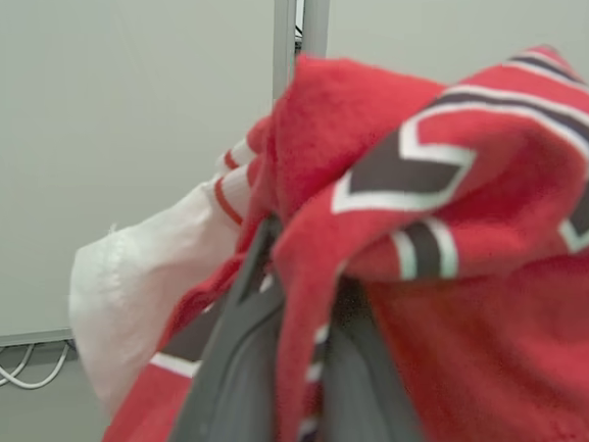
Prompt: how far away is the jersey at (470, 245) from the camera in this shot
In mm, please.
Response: The camera is 75 millimeters from the jersey at (470, 245).

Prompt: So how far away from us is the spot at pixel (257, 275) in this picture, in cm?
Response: Looks like 8.8 centimeters.

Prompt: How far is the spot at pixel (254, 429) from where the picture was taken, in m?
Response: Roughly 0.062 meters from the viewpoint.

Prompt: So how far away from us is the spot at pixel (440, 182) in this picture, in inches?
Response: Depth: 2.8 inches.

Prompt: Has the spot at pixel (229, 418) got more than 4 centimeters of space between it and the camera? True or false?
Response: True.

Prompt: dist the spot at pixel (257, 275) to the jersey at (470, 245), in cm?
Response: I get 3.6 centimeters.

